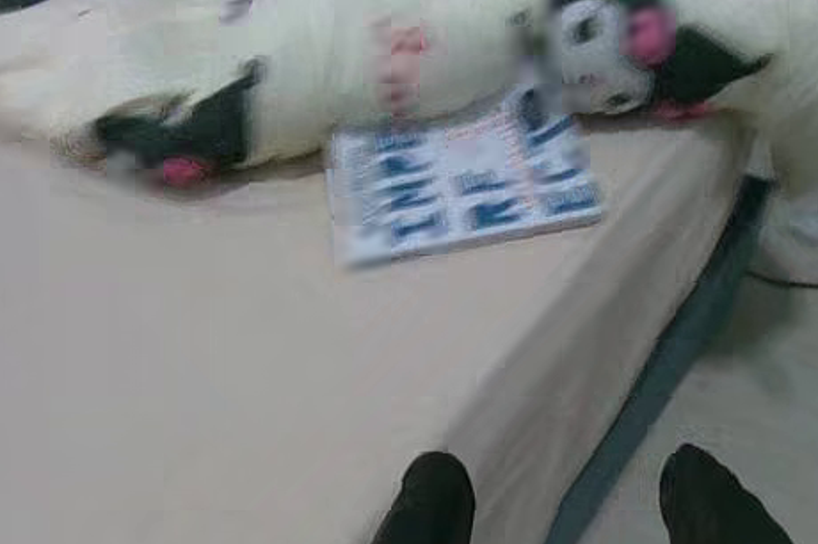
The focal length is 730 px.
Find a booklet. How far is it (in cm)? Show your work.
Position in the image: (457, 176)
Endpoints: (329, 196), (586, 147)
Span in pixels = √((586 - 329)² + (196 - 147)²) = 262 px
Real span ≈ 20.1 cm
Depth = focal length × real span / span in pixels = 730 × 20.1 / 262 = 56.0 cm
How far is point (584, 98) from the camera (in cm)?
57.9
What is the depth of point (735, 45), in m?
0.54
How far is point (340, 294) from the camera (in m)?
0.48
